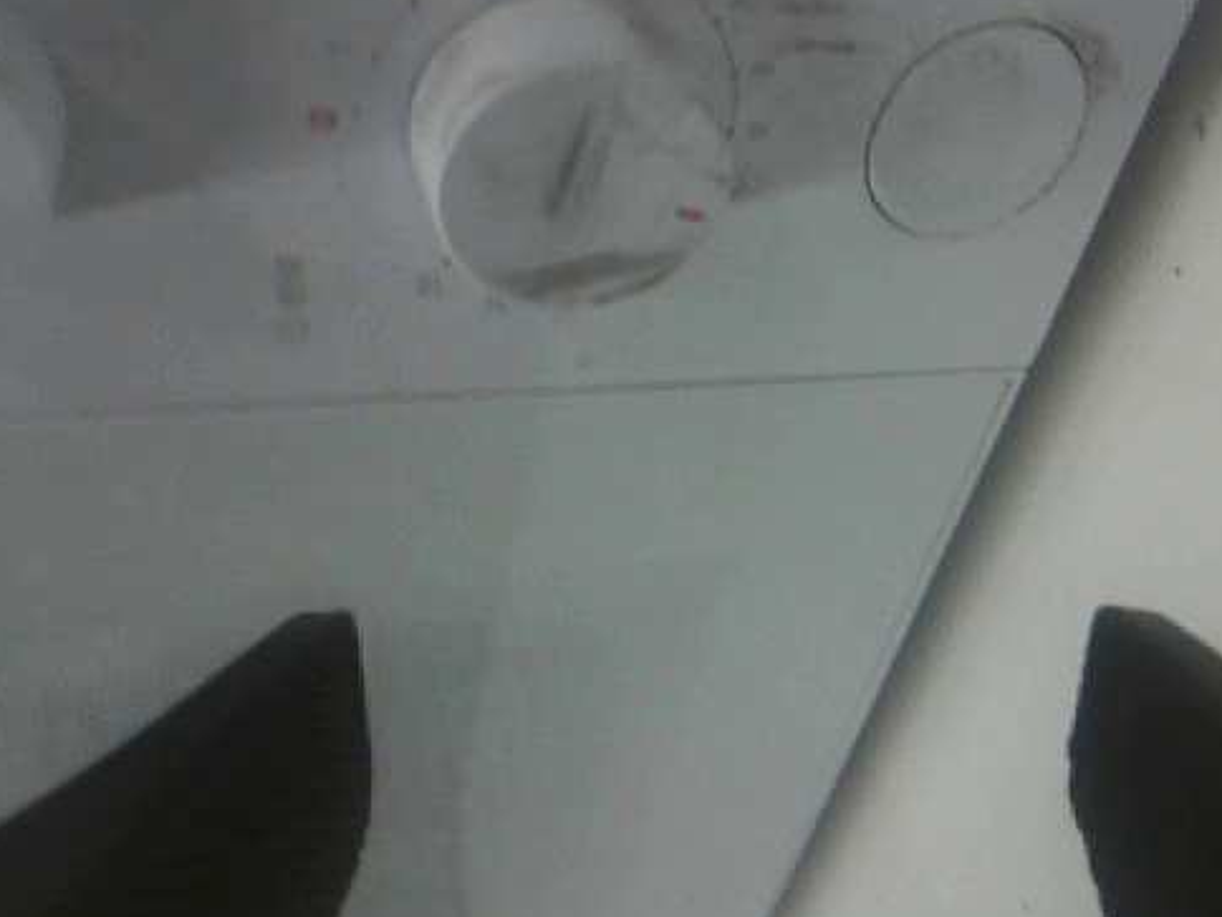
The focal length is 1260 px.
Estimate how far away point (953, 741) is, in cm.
28.4
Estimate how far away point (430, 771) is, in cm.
24.4
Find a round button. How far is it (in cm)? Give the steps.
Position in the image: (975, 132)
Edge pixels: (890, 219), (1067, 42)
Span in the image = √((1067 - 890)² + (219 - 42)²) = 250 px
Real span ≈ 3.5 cm
Distance from the camera = focal length × real span / span in the image = 1260 × 3.5 / 250 = 17.6 cm
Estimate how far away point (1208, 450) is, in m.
0.208
